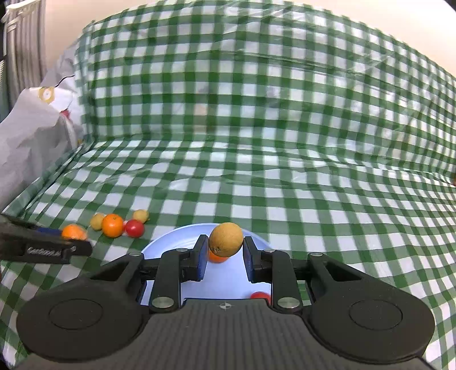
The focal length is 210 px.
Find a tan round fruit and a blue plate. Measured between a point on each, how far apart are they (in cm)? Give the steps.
Tan round fruit: pixel (225, 239), depth ≈ 13.4 cm
Blue plate: pixel (225, 280), depth ≈ 25.4 cm
Gap in the image plane ≈ 8.4 cm
Depth gap = 25.4 - 13.4 = 12.0 cm
Total distance = sqrt(gap in the image plane^2 + depth gap^2) = sqrt(8.4^2 + 12.0^2) = 14.6 cm
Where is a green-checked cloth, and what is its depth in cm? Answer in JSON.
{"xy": [290, 122], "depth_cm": 51.8}
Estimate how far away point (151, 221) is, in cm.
33.6
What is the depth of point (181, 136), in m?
0.551
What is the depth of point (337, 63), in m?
0.432
